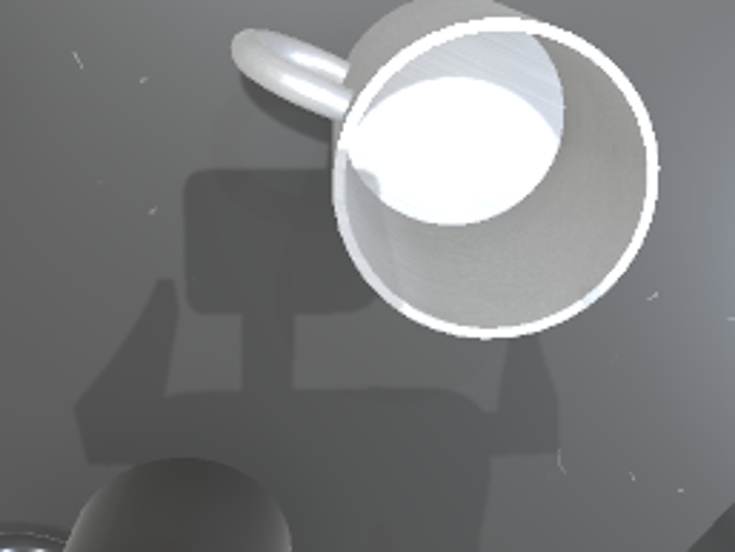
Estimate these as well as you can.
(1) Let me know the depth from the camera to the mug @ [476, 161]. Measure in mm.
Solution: 368 millimetres
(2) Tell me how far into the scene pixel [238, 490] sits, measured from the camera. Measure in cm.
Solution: 40.0 centimetres
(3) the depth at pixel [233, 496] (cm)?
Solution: 39.4 centimetres
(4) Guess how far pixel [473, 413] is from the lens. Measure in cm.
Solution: 40.8 centimetres
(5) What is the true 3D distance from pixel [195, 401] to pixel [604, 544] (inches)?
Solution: 7.4 inches
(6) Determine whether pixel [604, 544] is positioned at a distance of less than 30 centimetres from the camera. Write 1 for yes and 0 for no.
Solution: 0
